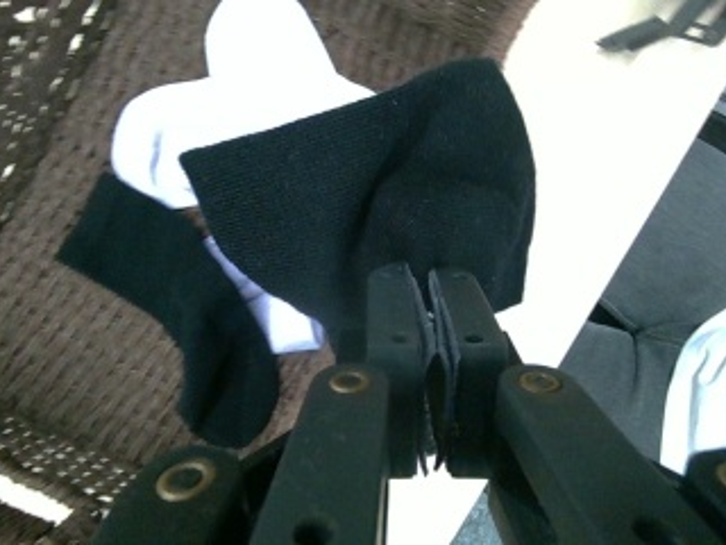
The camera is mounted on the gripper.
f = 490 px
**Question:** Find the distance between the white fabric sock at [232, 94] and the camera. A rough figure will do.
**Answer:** It's 325 mm away.

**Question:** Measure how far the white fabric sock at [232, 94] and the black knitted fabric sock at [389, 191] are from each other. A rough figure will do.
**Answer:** About 223 mm.

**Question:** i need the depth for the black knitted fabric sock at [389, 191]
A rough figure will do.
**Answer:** 145 mm from the camera.

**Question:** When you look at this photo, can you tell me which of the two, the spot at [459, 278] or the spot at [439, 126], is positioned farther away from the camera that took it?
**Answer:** the spot at [439, 126]

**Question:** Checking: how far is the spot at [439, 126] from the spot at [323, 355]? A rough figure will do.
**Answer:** Looks like 244 mm.

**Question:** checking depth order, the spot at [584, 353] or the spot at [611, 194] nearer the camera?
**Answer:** It's the spot at [611, 194].

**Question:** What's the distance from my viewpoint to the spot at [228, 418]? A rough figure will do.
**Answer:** 344 mm from the camera.

